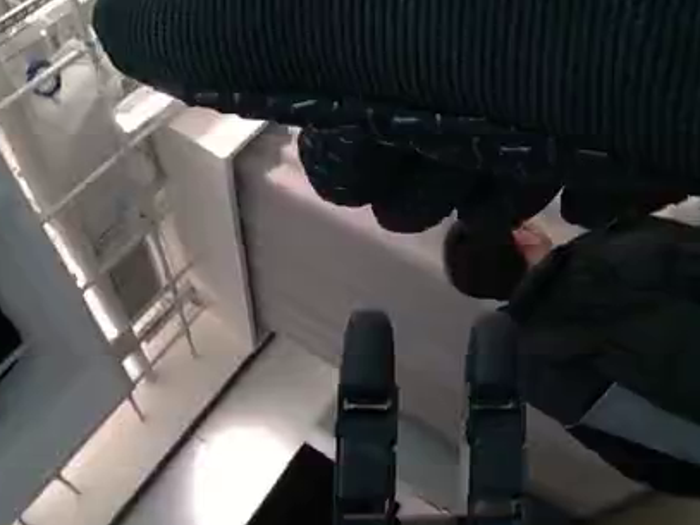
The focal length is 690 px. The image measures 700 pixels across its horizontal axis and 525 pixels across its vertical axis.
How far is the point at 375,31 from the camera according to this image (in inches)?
3.01

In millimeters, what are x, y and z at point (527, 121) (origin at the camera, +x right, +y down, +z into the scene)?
(19, -15, 73)

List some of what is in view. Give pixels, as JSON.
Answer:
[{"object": "person", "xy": [675, 353]}]

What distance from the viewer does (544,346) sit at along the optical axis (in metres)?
0.980

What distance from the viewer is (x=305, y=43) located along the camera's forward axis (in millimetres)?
81

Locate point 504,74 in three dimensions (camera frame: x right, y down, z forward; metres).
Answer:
(0.016, -0.020, 0.072)

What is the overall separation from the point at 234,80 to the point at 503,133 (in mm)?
33

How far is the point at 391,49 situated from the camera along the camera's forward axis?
7.6cm

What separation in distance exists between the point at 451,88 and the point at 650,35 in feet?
0.068

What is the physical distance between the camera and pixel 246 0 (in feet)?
0.271

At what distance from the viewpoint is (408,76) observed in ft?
0.252

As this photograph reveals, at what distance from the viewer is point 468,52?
2.87 inches

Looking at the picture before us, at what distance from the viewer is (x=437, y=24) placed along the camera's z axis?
2.88 inches

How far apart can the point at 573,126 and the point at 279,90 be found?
1.39 inches
